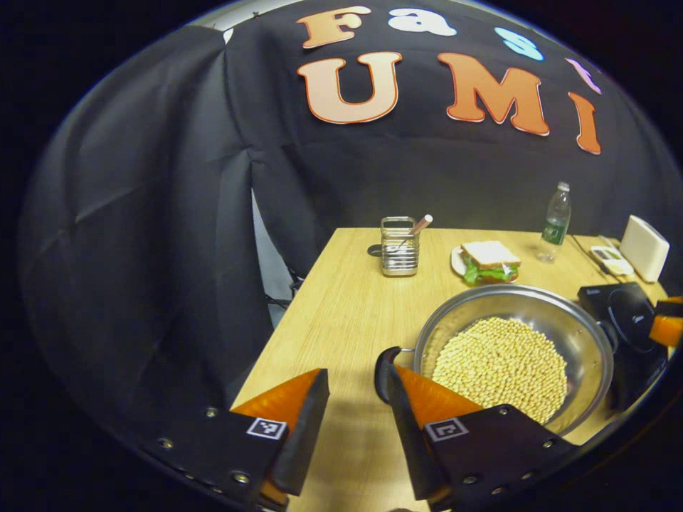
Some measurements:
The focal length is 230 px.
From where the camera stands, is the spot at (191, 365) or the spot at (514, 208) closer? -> spot at (191, 365)
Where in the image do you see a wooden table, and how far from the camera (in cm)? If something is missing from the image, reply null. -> (341, 313), 35 cm
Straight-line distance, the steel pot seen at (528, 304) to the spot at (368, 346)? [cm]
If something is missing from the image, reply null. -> 25
